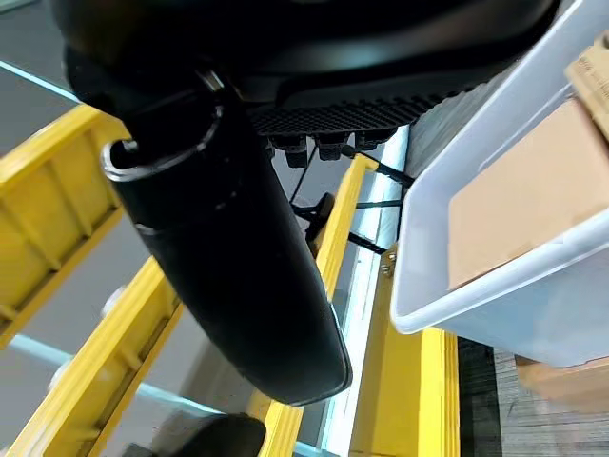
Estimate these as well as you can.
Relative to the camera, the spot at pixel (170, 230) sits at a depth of 6.1 centimeters.
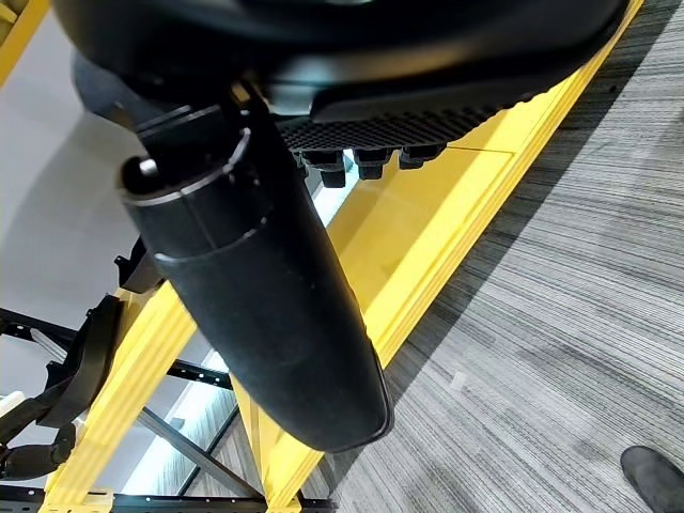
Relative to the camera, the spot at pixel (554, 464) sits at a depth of 54.6 centimeters.
